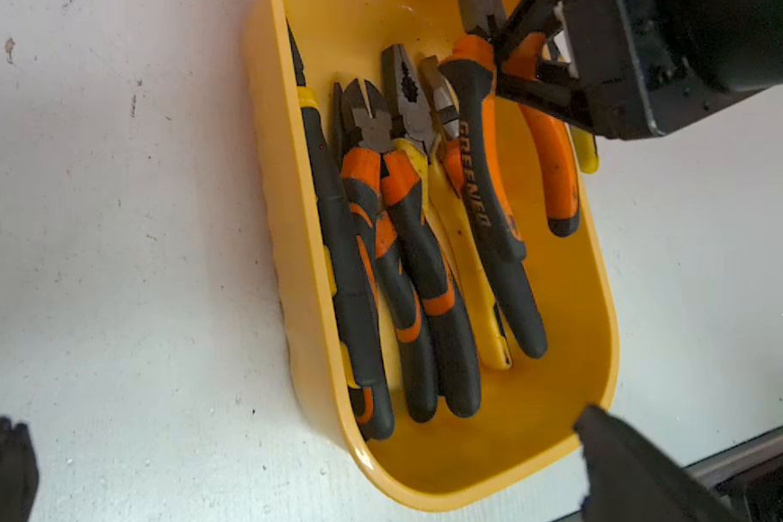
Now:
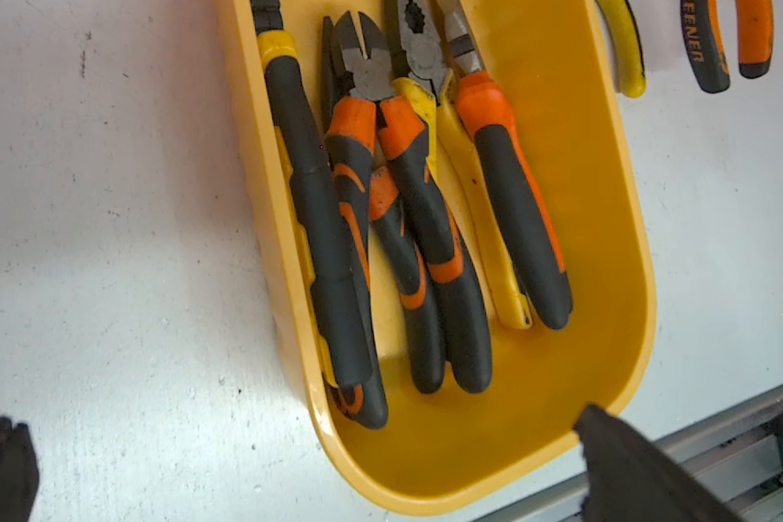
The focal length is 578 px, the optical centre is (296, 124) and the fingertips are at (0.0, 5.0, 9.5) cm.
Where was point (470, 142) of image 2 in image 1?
[455, 196]
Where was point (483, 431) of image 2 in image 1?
[475, 450]
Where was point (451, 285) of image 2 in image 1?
[444, 317]
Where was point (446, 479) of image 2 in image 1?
[447, 484]
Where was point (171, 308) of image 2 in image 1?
[197, 329]
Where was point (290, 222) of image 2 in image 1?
[318, 240]
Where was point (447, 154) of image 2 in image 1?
[436, 207]
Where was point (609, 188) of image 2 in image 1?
[573, 245]
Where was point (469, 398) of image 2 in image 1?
[460, 421]
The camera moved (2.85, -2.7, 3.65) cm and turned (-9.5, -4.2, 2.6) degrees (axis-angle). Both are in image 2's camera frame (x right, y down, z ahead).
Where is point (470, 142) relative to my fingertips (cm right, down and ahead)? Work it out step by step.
Same point in image 1: (455, 196)
Lens distortion: small, but non-square pixels can throw off triangulation
Depth ~ 27.1 cm
Right of the camera = (x - centre x) * depth / focal length = (470 - 296) * 27.1 / 578 = 8.2 cm
Down from the camera = (y - centre y) * depth / focal length = (142 - 124) * 27.1 / 578 = 0.8 cm
Offset = (right, down, depth) - fingertips = (8.2, 0.8, 27.1) - (0.0, 5.0, 9.5) = (8.2, -4.2, 17.6) cm
Would closing now pinch that exact spot? no
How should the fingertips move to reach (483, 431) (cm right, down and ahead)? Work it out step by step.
Same point in image 1: (475, 450)
Lens distortion: small
Without the rotation = (475, 450) rotated by (9.5, 4.2, -2.6) degrees = (519, 331)
Disparity in y = 331 - 431 = -100 px
Pixels from centre = 331 - 124 = 207 px
Depth = (focal length * move down - pixels from centre * move ahead) / disparity = (578 * (-2.7) - 207 * 3.65) / (-100) = (-1560.6 - 755.55) / (-100) = -2316.15 / (-100) = 23.2 cm
Right of the camera ~ 7.5 cm
Down from the camera ~ 11.6 cm
Offset = (right, down, depth) - fingertips = (7.5, 11.6, 23.2) - (0.0, 5.0, 9.5) = (7.5, 6.6, 13.7) cm
Would closing now pinch that exact spot? no
